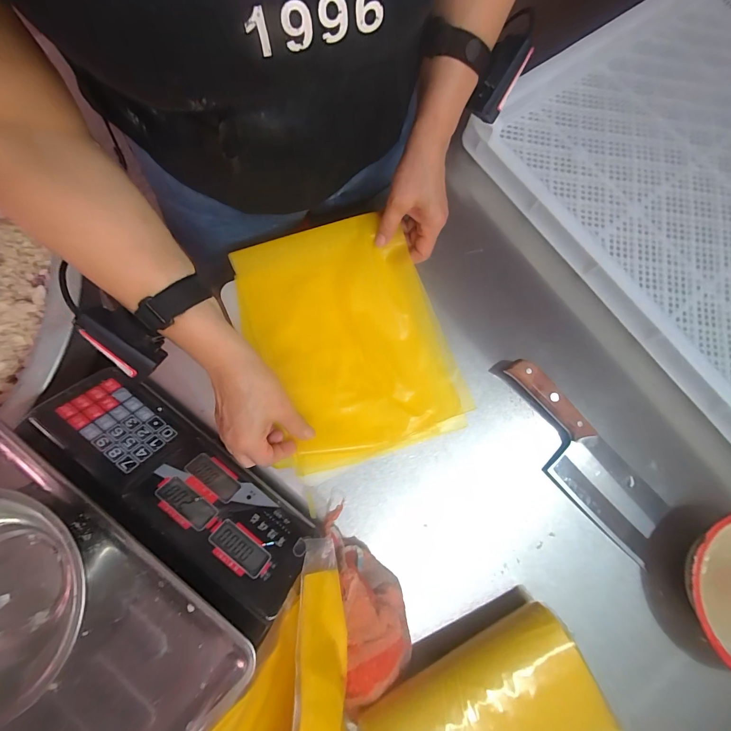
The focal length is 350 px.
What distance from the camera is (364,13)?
0.18 metres

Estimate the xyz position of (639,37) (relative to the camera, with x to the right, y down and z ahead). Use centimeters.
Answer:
(44.4, -53.2, 56.7)

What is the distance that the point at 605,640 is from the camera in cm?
40.0

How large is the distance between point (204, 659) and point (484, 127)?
655 mm

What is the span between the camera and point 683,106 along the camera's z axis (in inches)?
22.03

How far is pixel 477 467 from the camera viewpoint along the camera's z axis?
45.2 cm

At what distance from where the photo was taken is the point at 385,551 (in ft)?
1.39

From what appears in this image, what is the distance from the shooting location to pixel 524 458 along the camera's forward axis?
0.45 meters

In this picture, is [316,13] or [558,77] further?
[558,77]

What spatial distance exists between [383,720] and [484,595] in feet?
0.52

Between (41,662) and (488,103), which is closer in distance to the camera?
(41,662)

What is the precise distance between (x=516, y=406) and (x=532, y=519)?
0.14 m

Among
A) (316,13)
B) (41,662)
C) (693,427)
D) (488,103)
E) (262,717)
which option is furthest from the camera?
(693,427)

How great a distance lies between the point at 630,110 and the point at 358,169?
48.2 centimetres

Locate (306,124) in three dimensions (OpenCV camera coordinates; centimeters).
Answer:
(-5.0, -20.2, 29.2)

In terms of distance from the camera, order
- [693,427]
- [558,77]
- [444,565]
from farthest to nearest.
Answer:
[558,77]
[693,427]
[444,565]

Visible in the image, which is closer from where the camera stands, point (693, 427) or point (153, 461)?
point (153, 461)

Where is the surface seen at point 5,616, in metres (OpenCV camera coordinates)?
(-0.292, 0.204, 0.284)

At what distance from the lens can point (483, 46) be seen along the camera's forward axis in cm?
31.9

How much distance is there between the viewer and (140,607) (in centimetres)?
30.1

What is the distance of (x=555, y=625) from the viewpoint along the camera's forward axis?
0.36 m

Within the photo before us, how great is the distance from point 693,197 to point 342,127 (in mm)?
539

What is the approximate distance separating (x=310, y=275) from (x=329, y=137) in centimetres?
14.8
